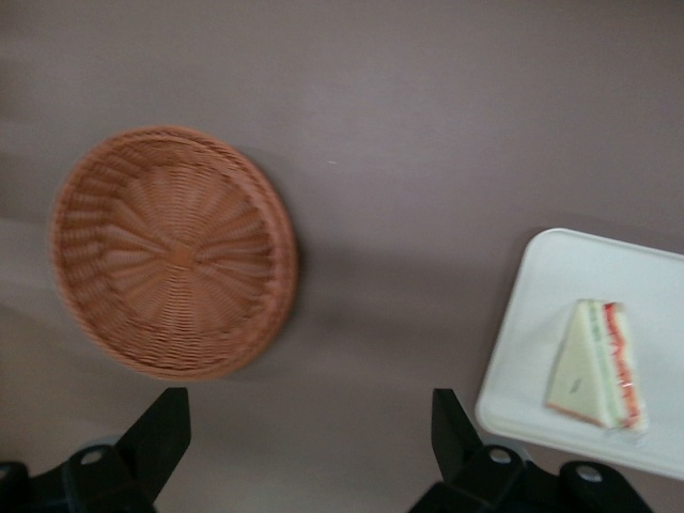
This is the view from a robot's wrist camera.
The gripper tips — how far from the cream tray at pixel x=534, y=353?
A: 24.7cm B: 42.3cm C: 14.4cm
=> B
left shift needed to align gripper with the sandwich?
A: Yes B: No
=> B
How would the gripper need to translate, in its own coordinates, for its tips to touch the reddish-brown wicker basket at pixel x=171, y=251?
A: left 19.9cm, up 0.7cm, forward 35.2cm B: right 19.9cm, up 0.7cm, forward 35.2cm
=> A
How far in front of the tool tip does the sandwich sit along the approach axis, ignoring sideways offset?
A: 17.3cm B: 25.5cm
=> B
